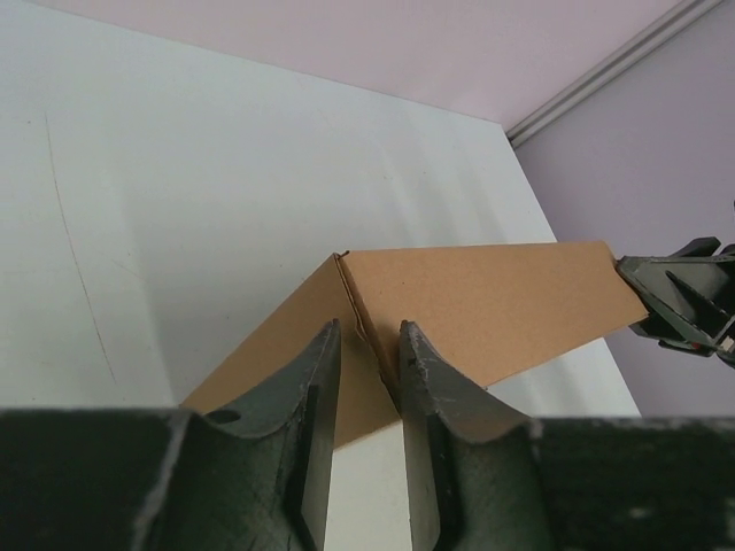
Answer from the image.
### Estimate depth: the spot at (92, 185). Use inches.
around 11.0 inches

### Estimate depth: the spot at (571, 317). Use inches.
around 9.0 inches

### Estimate depth: the spot at (436, 299). Use inches.
around 6.6 inches

### Estimate depth: the spot at (85, 171). Use inches.
around 11.0 inches

### Estimate depth: the spot at (353, 29). Use inches.
around 17.7 inches

### Estimate depth: the spot at (149, 396). Use inches.
around 10.1 inches

### Find the distance between the spot at (177, 38) and the camera. Use inches.
around 14.3 inches

